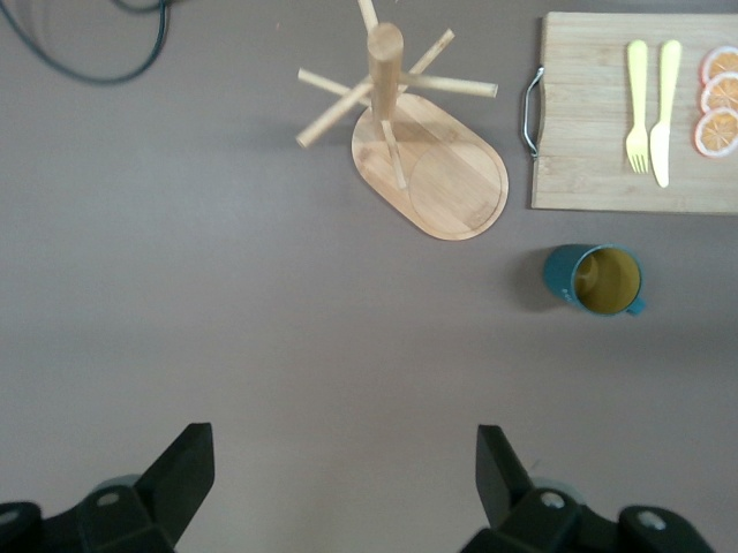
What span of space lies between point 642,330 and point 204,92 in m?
0.67

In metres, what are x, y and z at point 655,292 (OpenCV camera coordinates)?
(0.380, 0.014, 0.597)

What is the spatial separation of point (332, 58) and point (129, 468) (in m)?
0.64

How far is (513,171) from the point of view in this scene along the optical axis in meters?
0.58

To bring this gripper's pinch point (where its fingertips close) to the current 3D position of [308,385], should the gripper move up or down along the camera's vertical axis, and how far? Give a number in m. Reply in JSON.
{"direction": "down", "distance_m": 0.083}

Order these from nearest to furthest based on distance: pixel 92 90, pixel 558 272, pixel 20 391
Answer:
pixel 558 272 < pixel 92 90 < pixel 20 391

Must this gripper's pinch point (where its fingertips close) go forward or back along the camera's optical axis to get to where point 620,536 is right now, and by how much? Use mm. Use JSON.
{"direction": "back", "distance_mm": 68}

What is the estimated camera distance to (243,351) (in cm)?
61.9

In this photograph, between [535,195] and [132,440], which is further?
[132,440]

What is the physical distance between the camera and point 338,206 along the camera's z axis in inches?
23.35

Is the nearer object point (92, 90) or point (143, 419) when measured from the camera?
point (92, 90)

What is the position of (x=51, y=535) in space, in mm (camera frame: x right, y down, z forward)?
(-73, 57, 101)

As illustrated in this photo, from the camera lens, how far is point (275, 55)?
573mm

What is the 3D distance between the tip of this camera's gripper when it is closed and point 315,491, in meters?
0.54

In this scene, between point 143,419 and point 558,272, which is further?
point 143,419

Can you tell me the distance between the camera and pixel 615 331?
60.4cm

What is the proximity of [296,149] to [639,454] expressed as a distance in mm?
634

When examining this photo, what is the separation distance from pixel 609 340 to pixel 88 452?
2.477ft

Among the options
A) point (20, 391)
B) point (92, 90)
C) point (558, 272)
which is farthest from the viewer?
point (20, 391)

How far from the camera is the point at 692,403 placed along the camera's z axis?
613mm

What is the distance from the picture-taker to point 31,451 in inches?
25.34

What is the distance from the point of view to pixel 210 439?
153 mm

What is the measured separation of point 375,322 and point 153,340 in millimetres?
310

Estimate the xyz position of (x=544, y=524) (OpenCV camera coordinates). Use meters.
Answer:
(0.037, 0.052, 0.095)

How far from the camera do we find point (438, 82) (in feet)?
1.12

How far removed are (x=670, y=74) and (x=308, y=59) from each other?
0.45 m

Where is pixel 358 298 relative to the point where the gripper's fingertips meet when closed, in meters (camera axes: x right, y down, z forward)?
(-0.010, -0.039, 0.443)
